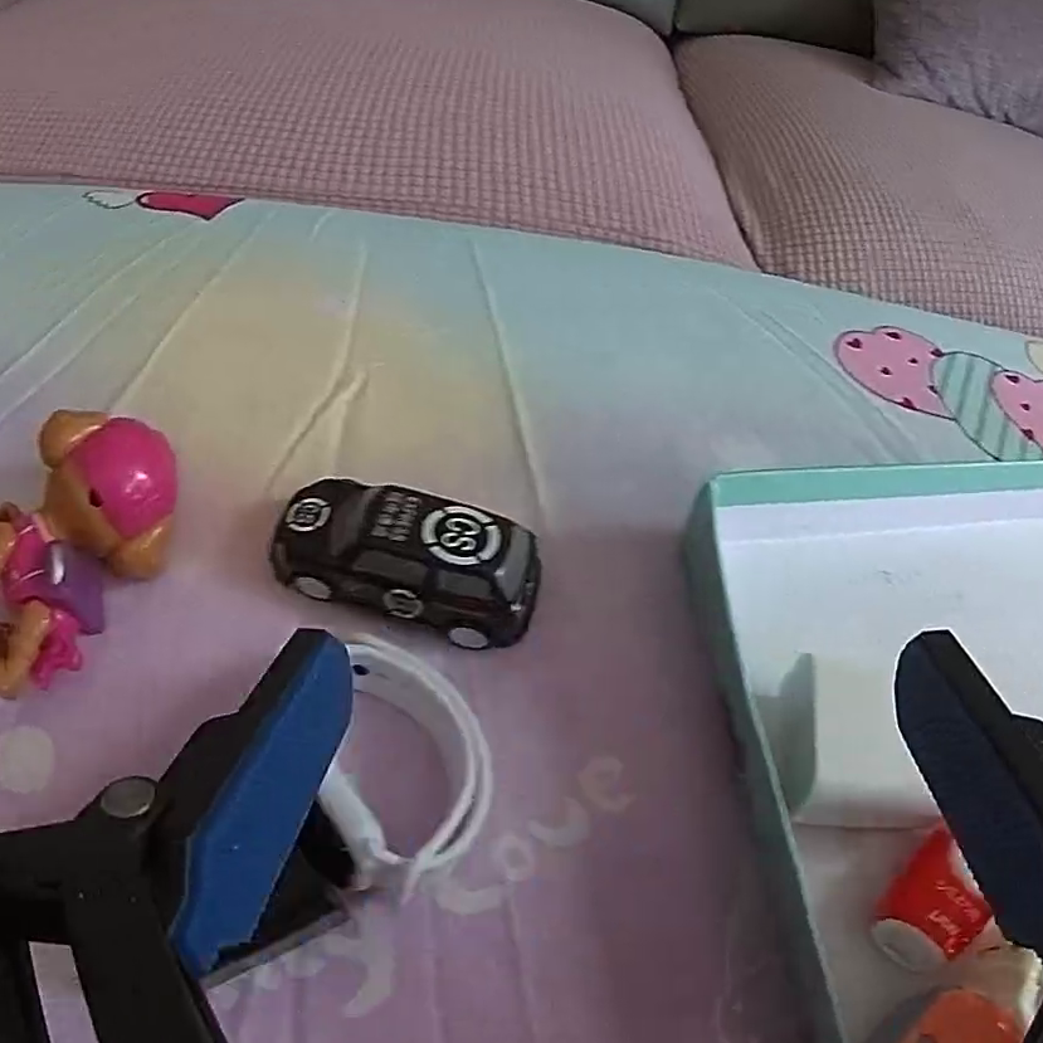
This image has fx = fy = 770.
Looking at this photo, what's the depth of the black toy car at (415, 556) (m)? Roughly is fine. 0.18 meters
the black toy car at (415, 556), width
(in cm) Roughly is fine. 3 centimeters
